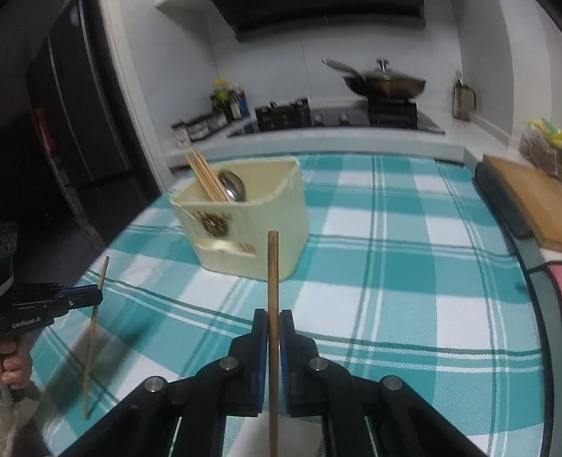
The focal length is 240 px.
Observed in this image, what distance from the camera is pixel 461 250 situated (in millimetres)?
294

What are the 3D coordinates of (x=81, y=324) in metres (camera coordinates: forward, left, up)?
(0.302, 0.368, -0.167)

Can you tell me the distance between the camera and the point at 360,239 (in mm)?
359

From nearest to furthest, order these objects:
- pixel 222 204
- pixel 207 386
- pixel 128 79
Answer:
1. pixel 207 386
2. pixel 222 204
3. pixel 128 79

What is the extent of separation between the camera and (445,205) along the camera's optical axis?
388mm

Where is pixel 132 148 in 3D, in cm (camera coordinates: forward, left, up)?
(77.6, 57.3, 32.6)

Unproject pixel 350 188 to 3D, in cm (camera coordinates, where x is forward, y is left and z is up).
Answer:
(48.9, -14.6, 8.6)

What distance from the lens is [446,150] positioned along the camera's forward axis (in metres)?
0.520

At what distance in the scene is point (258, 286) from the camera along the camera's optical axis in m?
0.322

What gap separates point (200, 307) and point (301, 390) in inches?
10.86

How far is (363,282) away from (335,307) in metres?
0.054

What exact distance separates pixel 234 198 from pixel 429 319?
12.54 inches

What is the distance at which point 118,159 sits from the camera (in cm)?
86.0

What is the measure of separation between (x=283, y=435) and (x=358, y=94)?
94.2 centimetres

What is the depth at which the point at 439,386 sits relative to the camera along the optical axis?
162mm

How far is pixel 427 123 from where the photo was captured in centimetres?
66.1

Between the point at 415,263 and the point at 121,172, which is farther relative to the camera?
the point at 121,172

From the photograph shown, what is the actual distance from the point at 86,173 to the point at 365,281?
4.798 ft

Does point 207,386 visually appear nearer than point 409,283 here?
Yes

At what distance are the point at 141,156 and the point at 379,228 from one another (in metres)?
0.858

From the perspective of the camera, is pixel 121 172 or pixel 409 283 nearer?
pixel 409 283

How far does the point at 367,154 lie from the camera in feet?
2.022

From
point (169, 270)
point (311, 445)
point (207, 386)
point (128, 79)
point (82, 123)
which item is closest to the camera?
point (207, 386)
